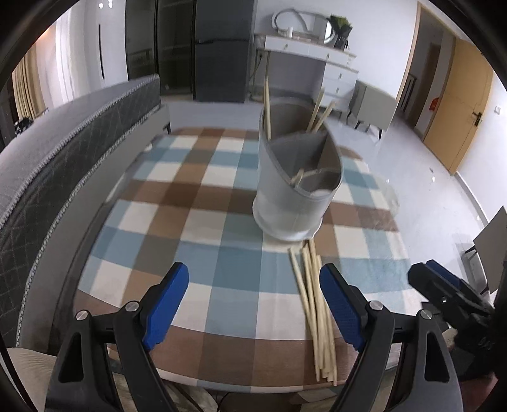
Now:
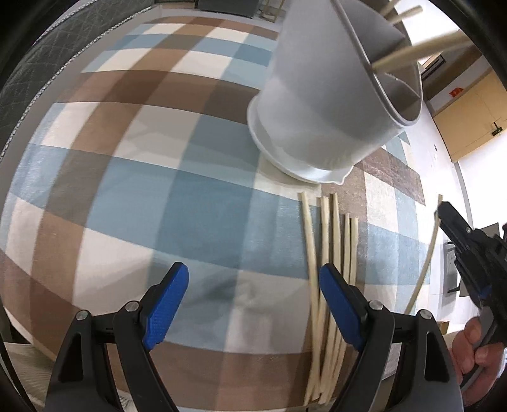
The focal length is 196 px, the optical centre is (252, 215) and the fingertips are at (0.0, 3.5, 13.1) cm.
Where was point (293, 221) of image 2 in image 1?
[286, 265]
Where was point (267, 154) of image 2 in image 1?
[266, 231]
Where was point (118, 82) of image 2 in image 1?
[168, 191]
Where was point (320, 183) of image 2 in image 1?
[301, 240]
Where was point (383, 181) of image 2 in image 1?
[351, 226]
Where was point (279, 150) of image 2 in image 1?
[272, 227]
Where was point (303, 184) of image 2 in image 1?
[290, 243]
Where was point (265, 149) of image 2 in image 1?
[265, 228]
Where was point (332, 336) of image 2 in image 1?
[326, 329]
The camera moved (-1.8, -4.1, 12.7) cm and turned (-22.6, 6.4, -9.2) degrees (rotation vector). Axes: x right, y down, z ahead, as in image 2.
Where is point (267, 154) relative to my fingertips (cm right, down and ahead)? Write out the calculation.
In image 1: (266, 231)
Lens distortion: small
Without the rotation = (266, 231) rotated by (22.6, -6.4, 9.2) degrees = (248, 152)
Disparity in x = 248 − 267 = -19 px
Pixels from centre = 248 − 252 = -4 px
Depth = (focal length × move right − pixels from centre × move ahead) ÷ disparity = (196 × (-1.8) − (-4) × 12.7) ÷ (-19) = (-352.8 − (-50.8)) ÷ (-19) = -302 ÷ (-19) = 15.9 cm
Right of the camera ≈ 1.2 cm
Down from the camera ≈ -5.2 cm
Offset = (right, down, depth) − fingertips = (1.2, -5.2, 15.9) − (0.0, 3.5, 13.1) = (1.2, -8.7, 2.8) cm
Would the fingertips close on that exact spot? no
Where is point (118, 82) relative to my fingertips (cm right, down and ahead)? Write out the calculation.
In image 1: (168, 191)
Lens distortion: too large to triangulate
Depth ≈ 14.7 cm
Right of the camera ≈ -15.7 cm
Down from the camera ≈ -15.7 cm
Offset = (right, down, depth) − fingertips = (-15.7, -15.7, 14.7) − (0.0, 3.5, 13.1) = (-15.7, -19.2, 1.6) cm
Would the fingertips close on that exact spot? no
